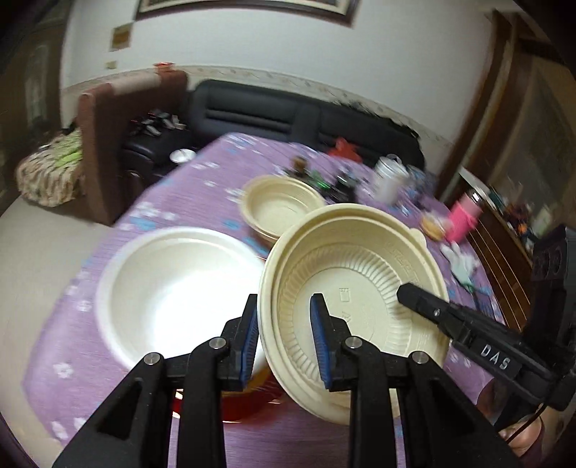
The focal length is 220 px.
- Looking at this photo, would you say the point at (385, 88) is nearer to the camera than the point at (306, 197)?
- no
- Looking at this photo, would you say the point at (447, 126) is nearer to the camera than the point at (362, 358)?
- no
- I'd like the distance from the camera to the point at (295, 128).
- Depth: 134 cm.
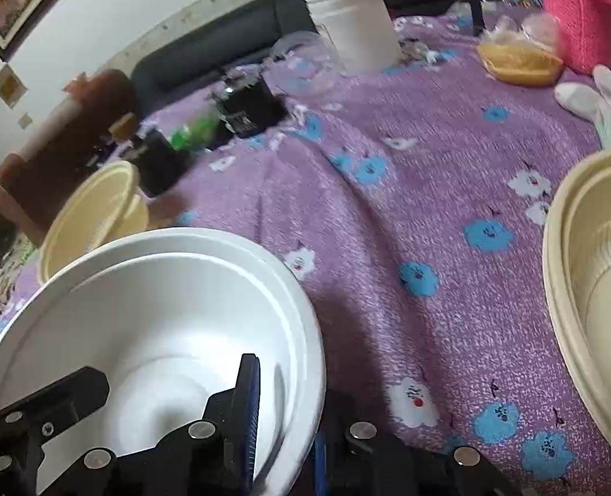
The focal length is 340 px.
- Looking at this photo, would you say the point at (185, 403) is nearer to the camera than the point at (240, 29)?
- yes
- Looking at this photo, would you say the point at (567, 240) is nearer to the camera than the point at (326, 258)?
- yes
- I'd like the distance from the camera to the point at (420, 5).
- Depth: 99 cm.
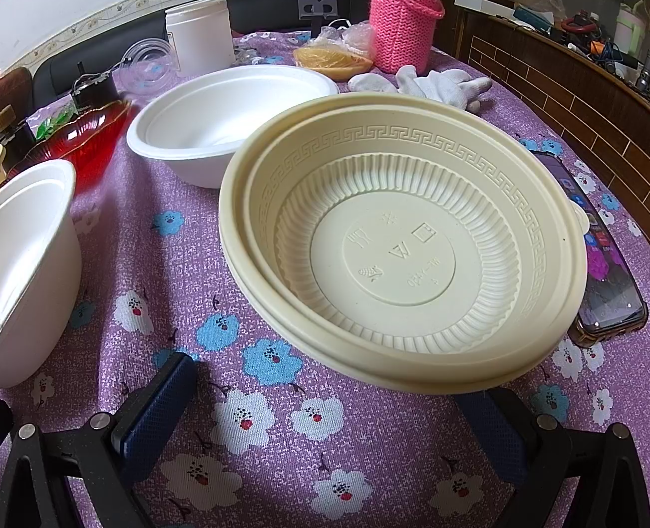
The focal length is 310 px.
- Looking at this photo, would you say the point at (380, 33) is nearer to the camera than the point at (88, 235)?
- no
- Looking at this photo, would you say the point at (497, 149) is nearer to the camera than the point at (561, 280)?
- no
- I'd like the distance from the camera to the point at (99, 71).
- Depth: 89 cm.
